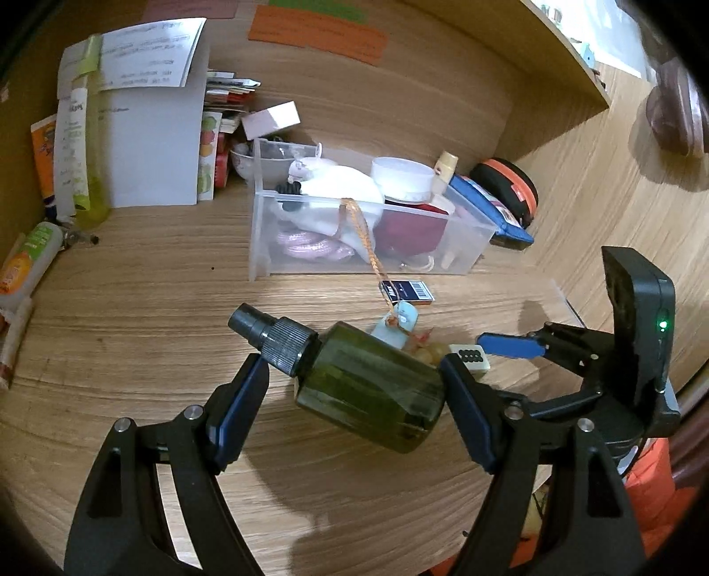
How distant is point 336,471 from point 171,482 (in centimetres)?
9.1

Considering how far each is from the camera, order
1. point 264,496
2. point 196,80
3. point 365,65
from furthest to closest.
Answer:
1. point 365,65
2. point 196,80
3. point 264,496

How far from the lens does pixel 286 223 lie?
18.8 cm

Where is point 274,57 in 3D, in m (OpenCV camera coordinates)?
(-0.115, -0.326, 0.274)

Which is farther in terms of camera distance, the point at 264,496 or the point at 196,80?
the point at 196,80

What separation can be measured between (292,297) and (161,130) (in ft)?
0.769

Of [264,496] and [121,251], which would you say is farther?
[121,251]

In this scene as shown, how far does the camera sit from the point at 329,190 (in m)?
0.202

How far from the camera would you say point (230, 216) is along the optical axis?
27.4cm

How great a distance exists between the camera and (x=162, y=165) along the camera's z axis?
0.227 metres

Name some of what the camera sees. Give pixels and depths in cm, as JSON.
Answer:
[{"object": "dark green spray bottle", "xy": [368, 395], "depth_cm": 9.3}]

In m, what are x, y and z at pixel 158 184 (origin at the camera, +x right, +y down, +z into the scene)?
(-0.225, -0.117, 0.238)

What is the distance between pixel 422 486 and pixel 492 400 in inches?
3.62

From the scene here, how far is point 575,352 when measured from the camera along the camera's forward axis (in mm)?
152

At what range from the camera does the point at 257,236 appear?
18.6cm

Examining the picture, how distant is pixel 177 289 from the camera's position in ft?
0.591

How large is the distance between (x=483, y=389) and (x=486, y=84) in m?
0.563

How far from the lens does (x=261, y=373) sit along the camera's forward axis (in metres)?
0.098
